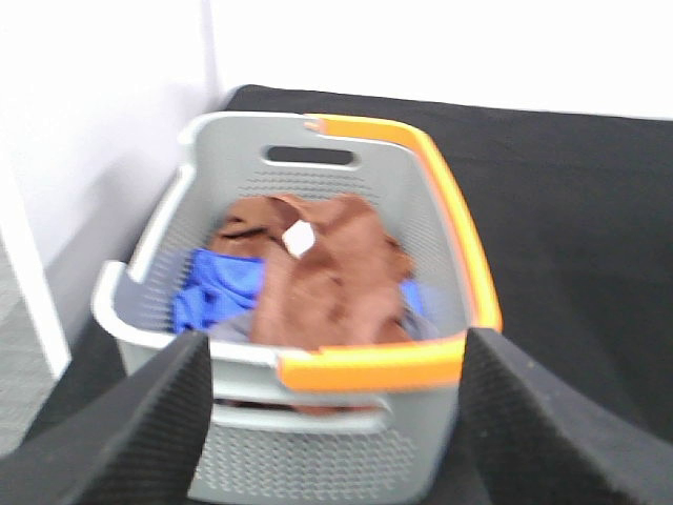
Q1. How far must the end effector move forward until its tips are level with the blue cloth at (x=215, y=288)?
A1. 35.6 centimeters or so.

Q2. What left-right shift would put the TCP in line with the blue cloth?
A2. I'd say 11.2 centimeters to the left.

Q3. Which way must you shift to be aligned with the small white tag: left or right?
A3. left

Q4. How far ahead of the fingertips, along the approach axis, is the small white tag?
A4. That'd be 38.6 centimeters.

